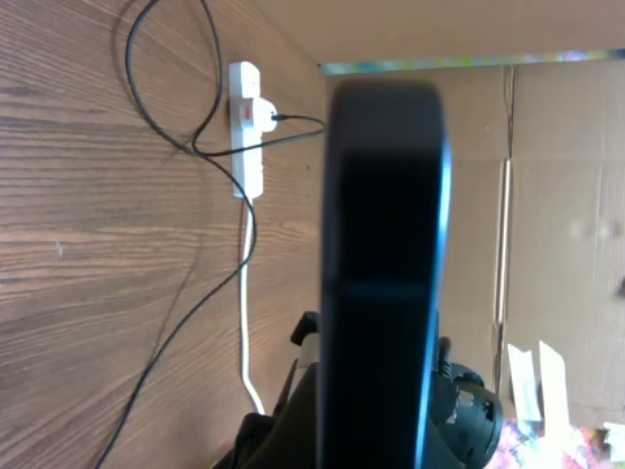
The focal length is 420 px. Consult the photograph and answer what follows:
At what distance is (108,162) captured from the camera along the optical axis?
1.471 feet

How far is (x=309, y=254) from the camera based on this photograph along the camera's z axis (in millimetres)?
1000

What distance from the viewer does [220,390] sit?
0.662 metres

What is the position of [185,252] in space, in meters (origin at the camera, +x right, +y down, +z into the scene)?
(-0.166, 0.023, 0.572)

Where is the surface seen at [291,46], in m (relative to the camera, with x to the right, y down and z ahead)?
(-0.042, -0.382, 0.862)

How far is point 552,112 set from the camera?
2.994ft

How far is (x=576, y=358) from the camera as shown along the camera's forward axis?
921 millimetres

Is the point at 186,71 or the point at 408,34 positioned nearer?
the point at 186,71

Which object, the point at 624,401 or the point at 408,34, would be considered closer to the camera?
the point at 408,34

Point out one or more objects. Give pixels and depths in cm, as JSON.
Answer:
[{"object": "cardboard wall", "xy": [551, 196], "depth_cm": 92.0}, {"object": "socket", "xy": [245, 130], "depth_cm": 65.4}]

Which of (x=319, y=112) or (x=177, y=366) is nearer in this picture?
(x=177, y=366)

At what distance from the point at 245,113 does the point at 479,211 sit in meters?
0.615

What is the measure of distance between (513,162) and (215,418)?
813mm

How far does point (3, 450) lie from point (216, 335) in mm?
306

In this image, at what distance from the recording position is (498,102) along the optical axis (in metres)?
0.953

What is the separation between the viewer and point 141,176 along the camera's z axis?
19.37 inches

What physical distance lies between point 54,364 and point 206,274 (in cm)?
24.2

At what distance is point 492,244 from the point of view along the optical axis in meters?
0.971
